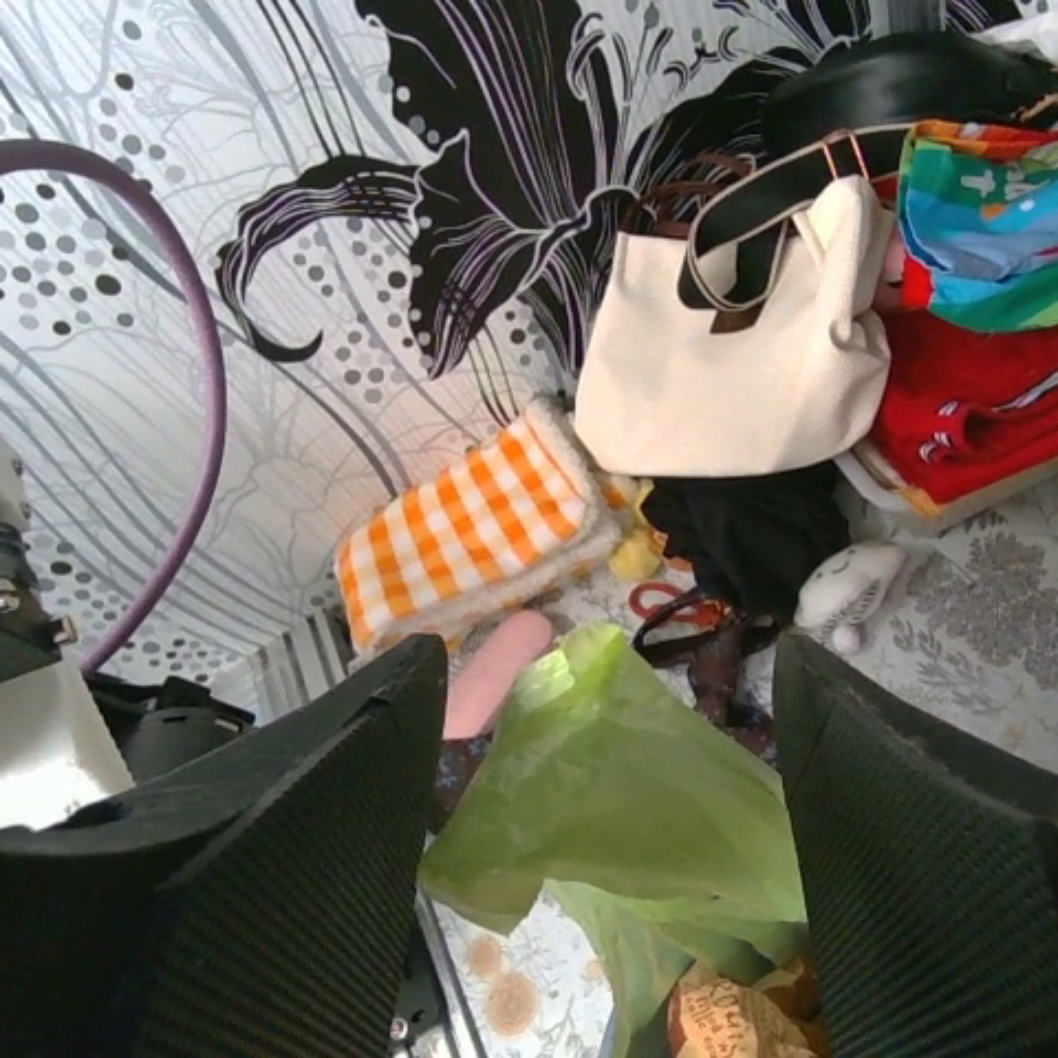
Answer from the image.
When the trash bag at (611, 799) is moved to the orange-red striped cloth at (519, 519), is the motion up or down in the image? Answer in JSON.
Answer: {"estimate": "up"}
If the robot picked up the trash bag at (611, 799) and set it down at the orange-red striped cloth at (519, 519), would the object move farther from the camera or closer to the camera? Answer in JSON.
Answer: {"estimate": "farther"}
